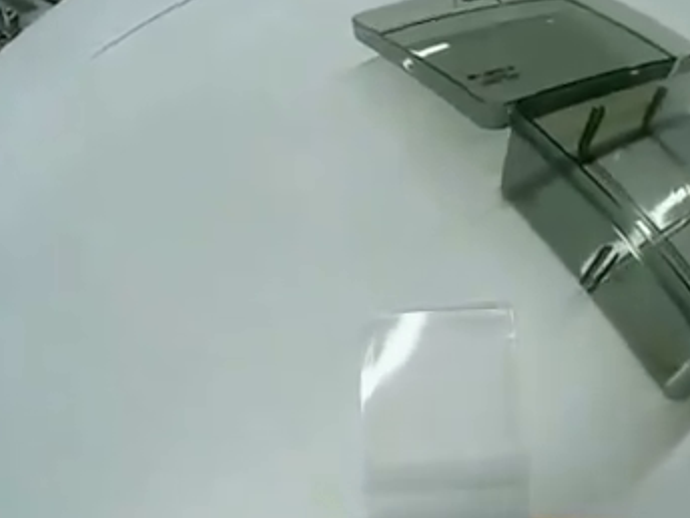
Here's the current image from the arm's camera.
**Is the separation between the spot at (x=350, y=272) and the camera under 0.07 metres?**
no

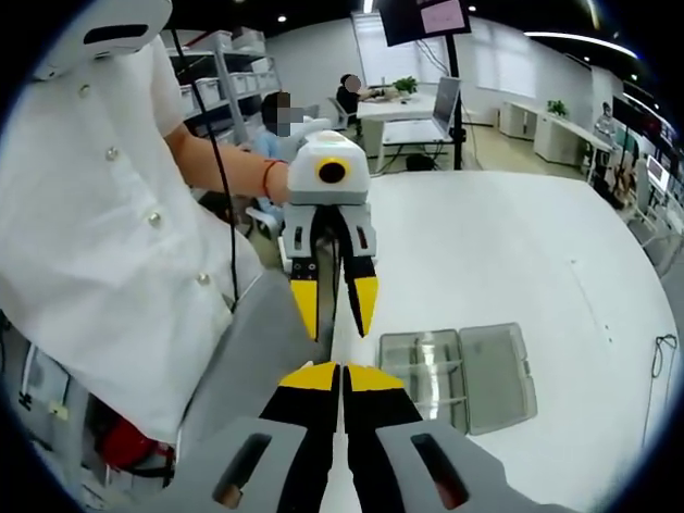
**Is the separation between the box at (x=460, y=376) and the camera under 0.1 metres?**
no

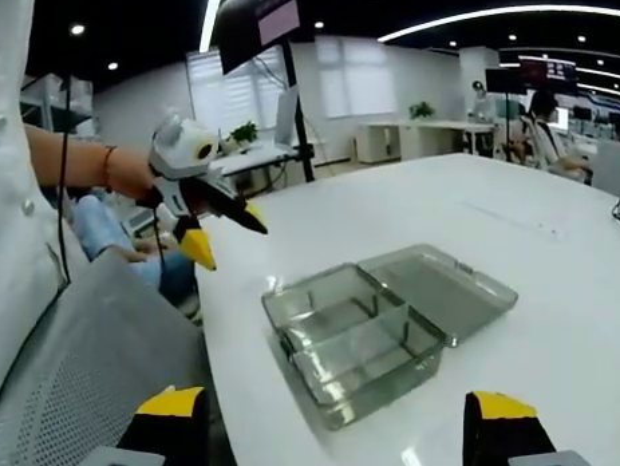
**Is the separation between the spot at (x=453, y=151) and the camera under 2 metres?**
no

